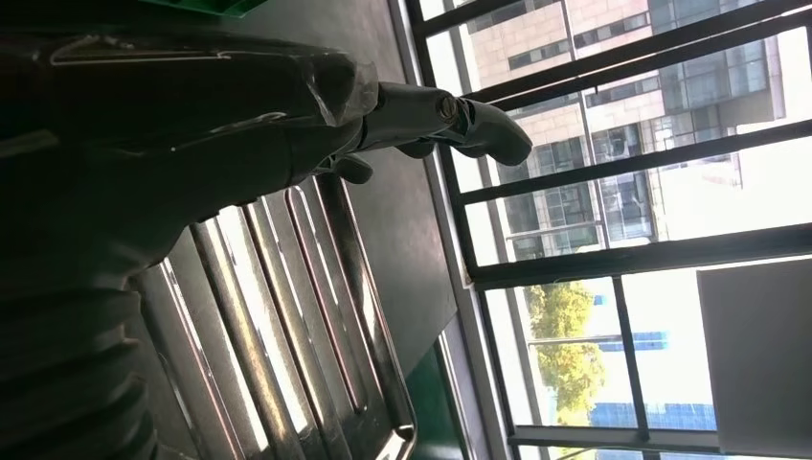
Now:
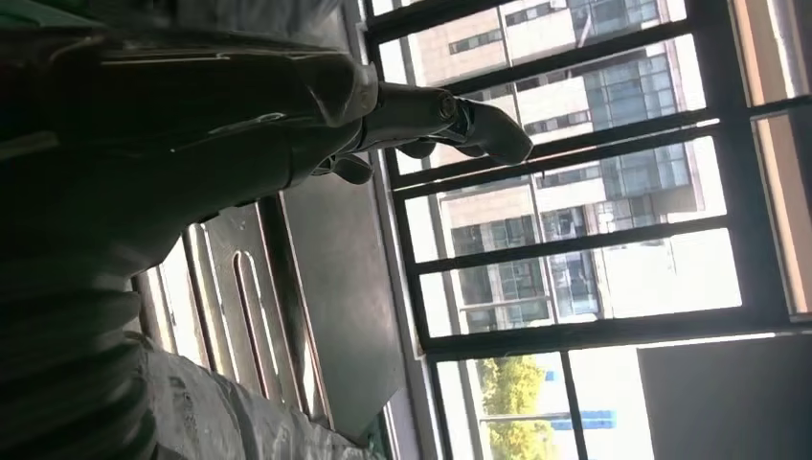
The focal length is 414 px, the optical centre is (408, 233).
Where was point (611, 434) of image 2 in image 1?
[662, 355]
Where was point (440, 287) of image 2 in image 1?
[486, 216]
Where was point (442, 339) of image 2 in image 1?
[490, 268]
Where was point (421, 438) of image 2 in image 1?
[471, 361]
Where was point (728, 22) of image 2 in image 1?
out of view
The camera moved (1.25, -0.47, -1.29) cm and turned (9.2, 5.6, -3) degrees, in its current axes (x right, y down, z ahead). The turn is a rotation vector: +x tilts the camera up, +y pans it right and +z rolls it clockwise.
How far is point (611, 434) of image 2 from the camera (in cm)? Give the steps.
Match in image 1: (662, 355)
Lens distortion: small
Corrected for the turn = (662, 355) rotated by (-9.2, -5.6, 3) degrees = (615, 435)
Disparity in x = 615 − 611 = 4 px, too small to triangulate
Depth by eye ≈ 184.4 cm
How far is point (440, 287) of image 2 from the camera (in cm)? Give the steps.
Match in image 1: (486, 216)
Lens distortion: small
Corrected for the turn = (486, 216) rotated by (-9.2, -5.6, 3) degrees = (444, 286)
Disparity in x = 444 − 440 = 4 px, too small to triangulate
Depth by eye ≈ 194.1 cm
